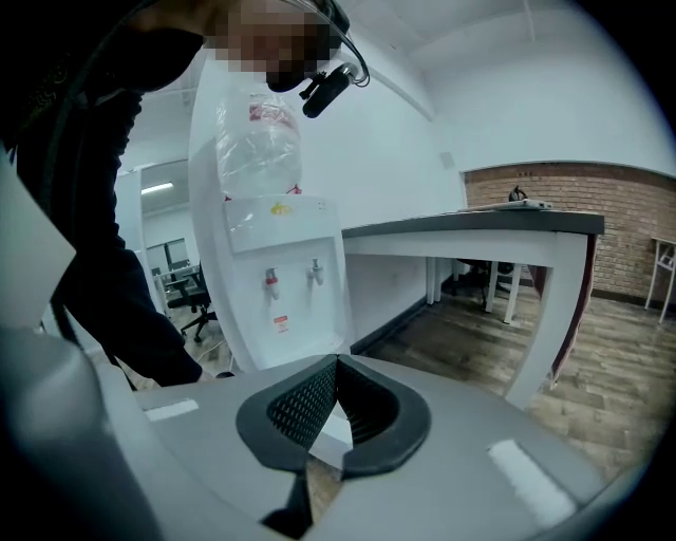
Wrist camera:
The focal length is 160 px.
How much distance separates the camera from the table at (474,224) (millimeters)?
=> approx. 179 mm
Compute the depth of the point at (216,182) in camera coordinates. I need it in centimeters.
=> approx. 43 cm
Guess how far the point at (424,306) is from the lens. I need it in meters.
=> approx. 1.36 m
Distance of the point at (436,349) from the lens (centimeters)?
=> approx. 83 cm
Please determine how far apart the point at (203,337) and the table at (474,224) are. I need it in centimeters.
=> approx. 202 cm
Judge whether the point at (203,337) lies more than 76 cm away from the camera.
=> yes
